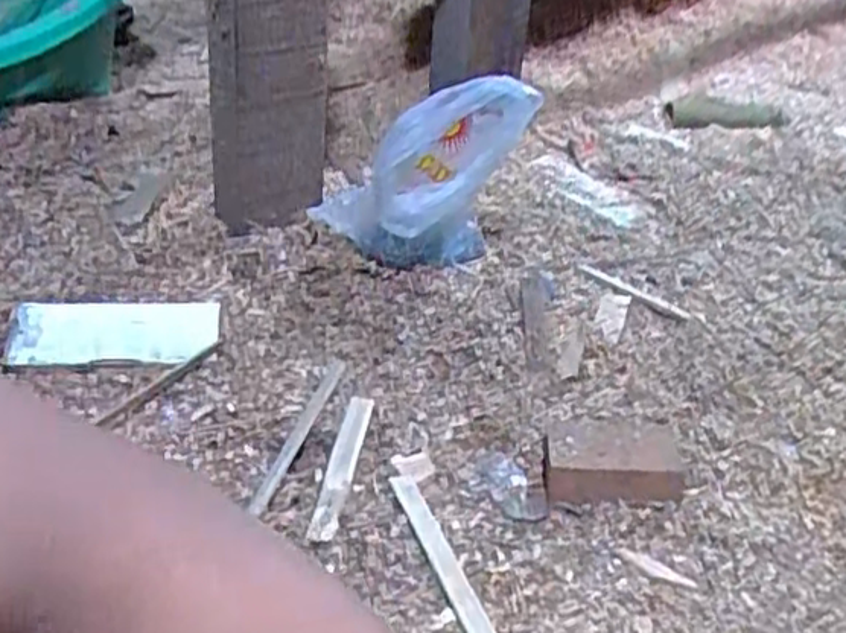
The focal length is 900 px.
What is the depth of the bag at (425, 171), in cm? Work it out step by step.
Endpoints: (535, 87), (369, 257)
True size ≈ 26.0 cm
Size in the image = √((535 - 369)² + (257 - 87)²) = 238 px
Depth = focal length · true size / size in the image = 900 · 26.0 / 238 = 98.3 cm
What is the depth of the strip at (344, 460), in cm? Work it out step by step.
Endpoints: (363, 397), (319, 542)
True size ≈ 13.3 cm
Size in the image = √((363 - 319)² + (542 - 397)²) = 152 px
Depth = focal length · true size / size in the image = 900 · 13.3 / 152 = 78.8 cm
